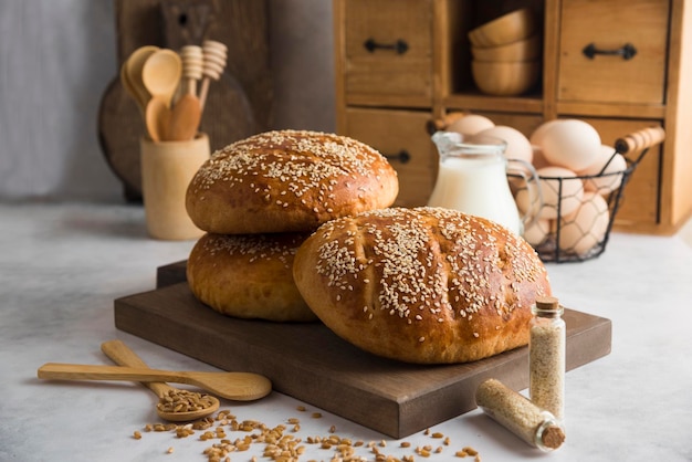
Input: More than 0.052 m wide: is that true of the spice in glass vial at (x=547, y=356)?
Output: No
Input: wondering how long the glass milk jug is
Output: 0.11 m
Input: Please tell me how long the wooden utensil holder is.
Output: 0.10 m
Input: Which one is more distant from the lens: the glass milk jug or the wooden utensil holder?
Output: The wooden utensil holder
